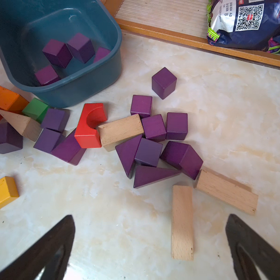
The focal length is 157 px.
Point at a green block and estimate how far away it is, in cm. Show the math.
Location: (35, 109)
Endpoints: (27, 105), (45, 114)
Size in pixels = √((45 − 27)² + (114 − 105)²) = 20 px
True size ≈ 3.3 cm
Distance = focal length × true size / size in pixels = 157 × 3.3 / 20 = 25.9 cm
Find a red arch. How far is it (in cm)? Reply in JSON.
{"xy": [91, 135], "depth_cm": 20.1}
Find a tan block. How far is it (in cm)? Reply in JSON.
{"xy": [121, 130], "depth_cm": 21.7}
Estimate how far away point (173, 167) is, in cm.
22.5
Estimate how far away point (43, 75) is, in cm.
24.9
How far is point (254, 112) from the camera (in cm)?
25.7
